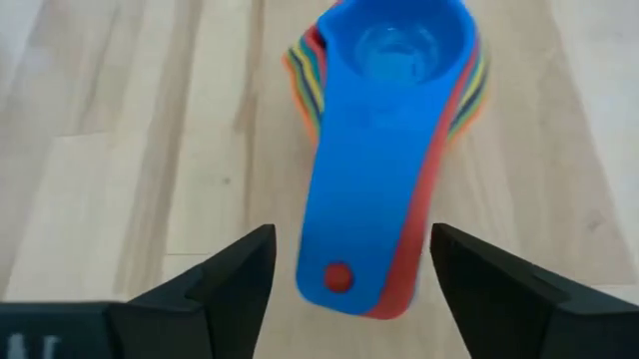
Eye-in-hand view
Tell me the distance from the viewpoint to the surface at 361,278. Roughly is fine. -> About 0.10 m from the camera.
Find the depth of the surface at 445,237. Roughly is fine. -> Depth: 0.10 m.
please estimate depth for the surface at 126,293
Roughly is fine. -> That's 0.17 m.
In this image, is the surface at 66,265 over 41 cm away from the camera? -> No
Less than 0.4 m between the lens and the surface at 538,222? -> Yes
